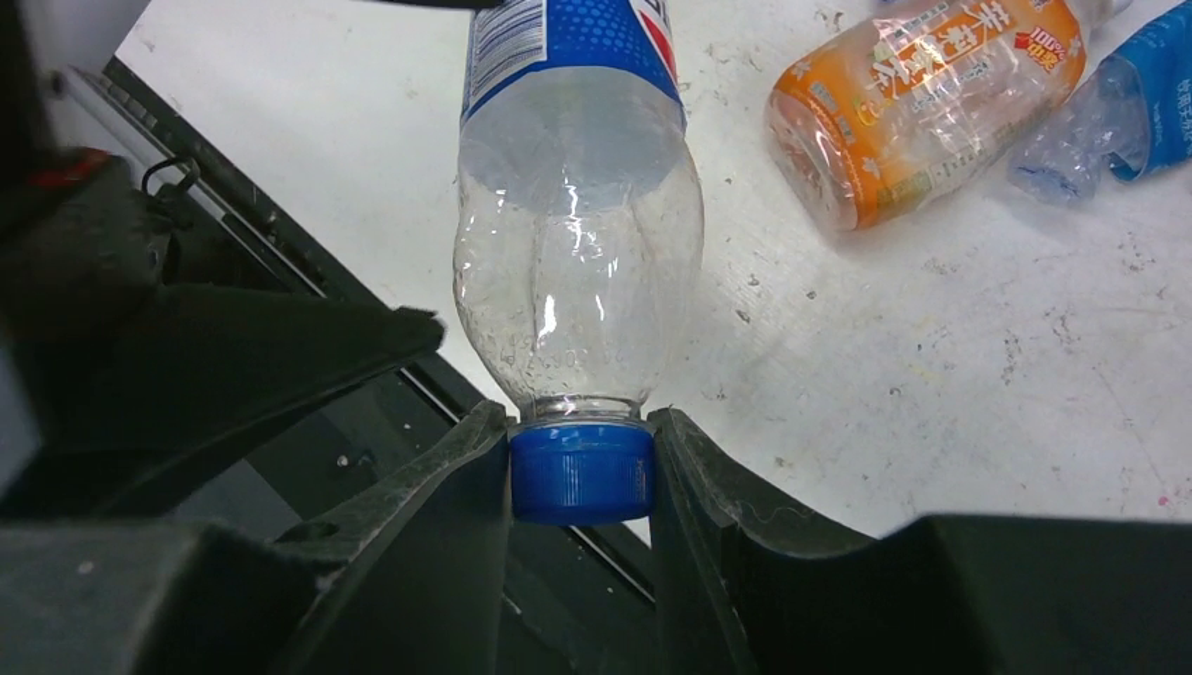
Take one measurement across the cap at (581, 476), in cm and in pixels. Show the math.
Actual span: about 1.9 cm
Edge pixels: (581, 423), (581, 523)
Span in pixels = 523 - 423 = 100 px
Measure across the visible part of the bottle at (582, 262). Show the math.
Actual span: about 5.5 cm
Edge pixels: (454, 262), (699, 262)
Span in pixels = 699 - 454 = 245 px
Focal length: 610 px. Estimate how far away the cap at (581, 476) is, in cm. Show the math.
Distance = focal length * actual span / span in pixels = 610 * 1.9 / 100 = 11.6 cm
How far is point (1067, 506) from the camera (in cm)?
34.6
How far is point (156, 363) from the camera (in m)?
0.143
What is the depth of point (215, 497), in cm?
47.7
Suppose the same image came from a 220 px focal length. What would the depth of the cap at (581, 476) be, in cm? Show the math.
Distance = focal length * actual span / span in pixels = 220 * 1.9 / 100 = 4.2 cm
